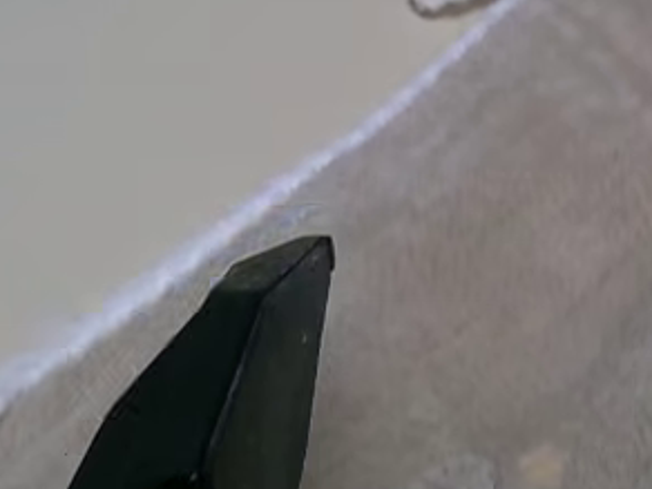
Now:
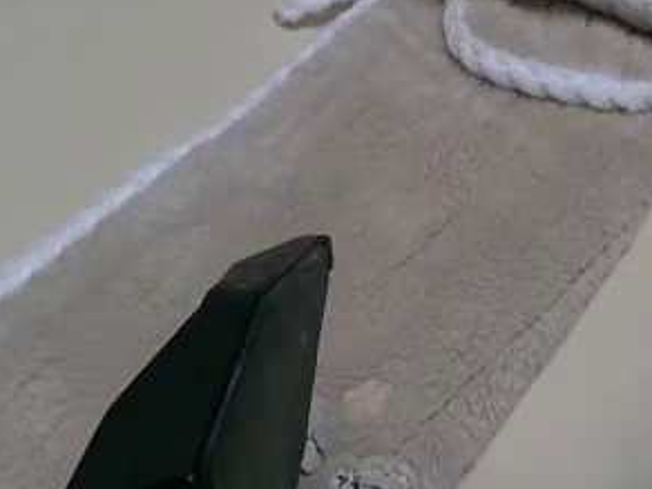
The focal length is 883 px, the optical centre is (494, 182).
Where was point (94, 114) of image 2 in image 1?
[229, 108]
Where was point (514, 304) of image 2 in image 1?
out of view
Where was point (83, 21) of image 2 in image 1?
[213, 0]
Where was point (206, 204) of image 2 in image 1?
[354, 219]
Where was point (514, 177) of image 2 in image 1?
out of view
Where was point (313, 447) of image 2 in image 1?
out of view
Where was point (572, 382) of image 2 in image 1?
out of view
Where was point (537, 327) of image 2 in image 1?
out of view
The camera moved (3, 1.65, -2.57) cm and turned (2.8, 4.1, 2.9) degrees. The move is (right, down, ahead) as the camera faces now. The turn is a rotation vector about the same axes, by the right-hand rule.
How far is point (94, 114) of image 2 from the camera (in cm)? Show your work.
Match in image 1: (229, 108)
Lens distortion: small
Corrected for the turn = (229, 108) rotated by (-2.8, -4.1, -2.9) degrees = (157, 165)
Shift in x = 157 - 94 = 63 px
Pixels from centre = 157 - 494 = -337 px
Depth = (focal length · move right - pixels from centre · move ahead) / shift = (883 · 3 - (-337) · (-2.57)) / 63 = (2649 - 866.09) / 63 = 1782.91 / 63 = 28.3 cm
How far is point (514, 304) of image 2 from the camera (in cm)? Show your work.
Match in image 1: out of view, so can't triangulate
Depth ≈ 22.2 cm
